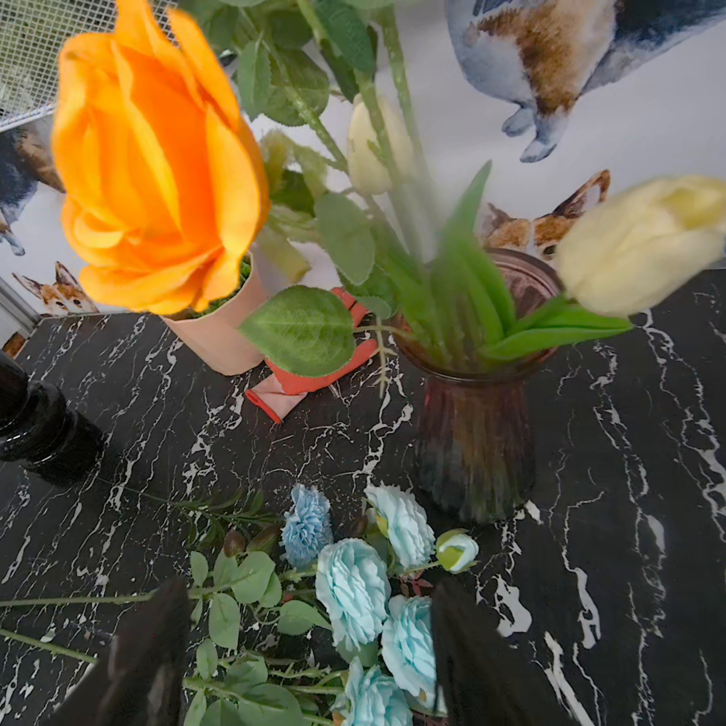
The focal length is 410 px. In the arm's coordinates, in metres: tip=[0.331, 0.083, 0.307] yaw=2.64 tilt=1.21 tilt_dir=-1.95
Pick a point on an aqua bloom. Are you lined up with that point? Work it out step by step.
Aqua bloom: pixel (353, 588)
Where the gripper would land, going straight down: (426, 701)
Gap right in the picture ≈ -0.039 m
Gap up in the picture ≈ 0.059 m
Picture right, in the arm's axes = (cos(yaw), sin(yaw)) = (cos(2.64), sin(2.64)) = (-0.877, 0.481)
Picture up, in the arm's axes = (-sin(yaw), cos(yaw)) = (-0.481, -0.877)
Move = gap right · picture right + gap up · picture up = -0.039 · (-0.877, 0.481) + 0.059 · (-0.481, -0.877) = (0.006, -0.071) m
New position = tip + move = (0.331, 0.083) + (0.006, -0.071) = (0.337, 0.012) m
Distance to move = √(0.006² + (-0.071)²) = 0.071 m
Lined up (within 0.02 m)? 0.071 ≥ 0.02, so no
